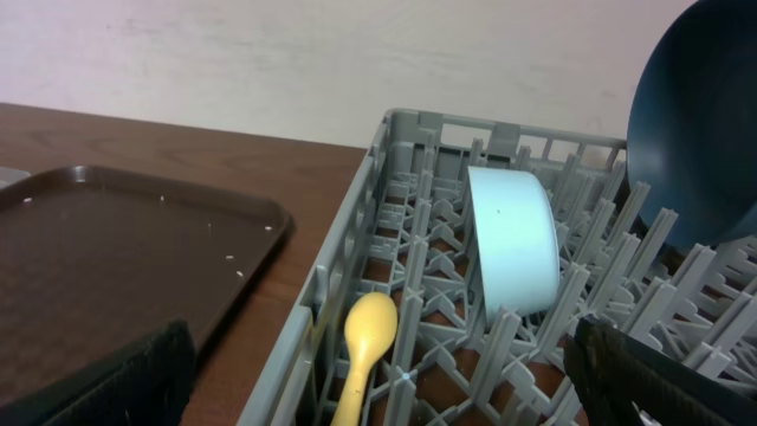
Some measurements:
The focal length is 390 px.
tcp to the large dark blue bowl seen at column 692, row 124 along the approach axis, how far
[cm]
28.9 cm

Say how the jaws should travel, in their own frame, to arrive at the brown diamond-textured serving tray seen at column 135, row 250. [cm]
Left by 22.5 cm, down by 10.9 cm, forward by 23.4 cm

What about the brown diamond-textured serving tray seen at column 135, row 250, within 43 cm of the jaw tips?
Yes

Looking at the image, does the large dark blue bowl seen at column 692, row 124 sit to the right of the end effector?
Yes

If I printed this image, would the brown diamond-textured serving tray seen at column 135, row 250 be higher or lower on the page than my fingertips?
Higher

